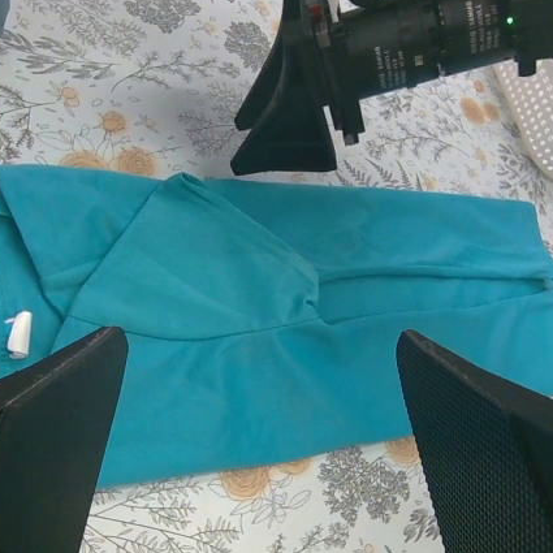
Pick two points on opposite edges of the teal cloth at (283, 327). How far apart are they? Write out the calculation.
True span ≈ 22.2 cm
Edge pixels: (263, 183), (302, 456)
Span in the image = sqrt((302 - 263)^2 + (456 - 183)^2) = 276 px
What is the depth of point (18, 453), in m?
0.087
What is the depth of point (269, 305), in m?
0.372
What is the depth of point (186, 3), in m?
0.476
